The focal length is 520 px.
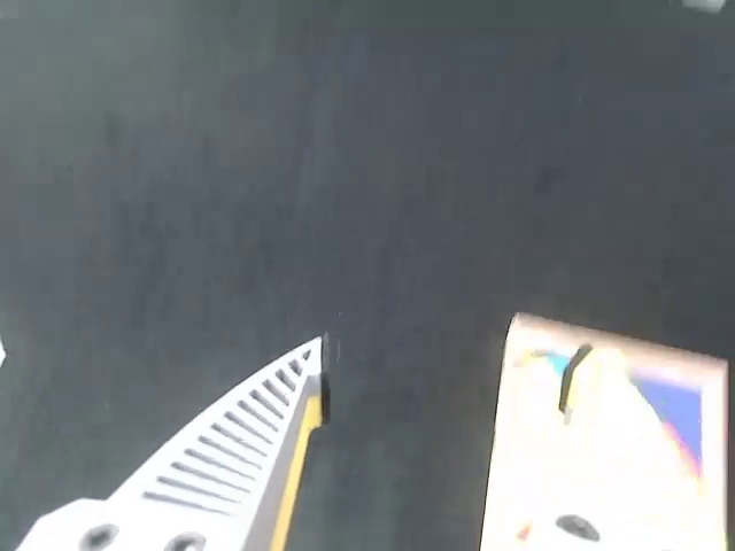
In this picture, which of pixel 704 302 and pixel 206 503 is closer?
pixel 206 503

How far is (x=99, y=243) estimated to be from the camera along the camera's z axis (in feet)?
0.99

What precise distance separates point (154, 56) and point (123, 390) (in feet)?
0.70

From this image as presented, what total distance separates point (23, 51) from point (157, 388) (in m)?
0.24

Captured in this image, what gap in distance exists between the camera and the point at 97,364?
0.28 meters

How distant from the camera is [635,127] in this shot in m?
0.33

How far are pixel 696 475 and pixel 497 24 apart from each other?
297 millimetres

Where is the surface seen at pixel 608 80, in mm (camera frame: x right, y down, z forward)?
(166, -124, 344)

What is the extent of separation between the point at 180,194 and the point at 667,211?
29.3 centimetres

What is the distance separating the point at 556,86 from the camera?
342 mm

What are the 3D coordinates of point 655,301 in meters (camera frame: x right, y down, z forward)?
(0.171, 0.018, 0.299)

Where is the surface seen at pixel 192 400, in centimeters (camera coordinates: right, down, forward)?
(-8.6, 6.9, 27.7)

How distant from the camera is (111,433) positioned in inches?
10.73

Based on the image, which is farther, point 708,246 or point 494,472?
point 708,246

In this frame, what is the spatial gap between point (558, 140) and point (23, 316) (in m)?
0.33

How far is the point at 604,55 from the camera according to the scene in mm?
350

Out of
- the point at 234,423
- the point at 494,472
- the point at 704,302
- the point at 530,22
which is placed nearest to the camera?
the point at 234,423

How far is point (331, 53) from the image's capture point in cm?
34.7

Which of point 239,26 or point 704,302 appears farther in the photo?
point 239,26

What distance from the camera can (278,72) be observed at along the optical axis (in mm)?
342

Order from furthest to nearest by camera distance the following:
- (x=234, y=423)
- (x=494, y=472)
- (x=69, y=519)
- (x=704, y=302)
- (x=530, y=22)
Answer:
(x=530, y=22) → (x=704, y=302) → (x=494, y=472) → (x=234, y=423) → (x=69, y=519)

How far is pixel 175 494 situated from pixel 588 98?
347 millimetres

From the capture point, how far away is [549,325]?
0.29 m
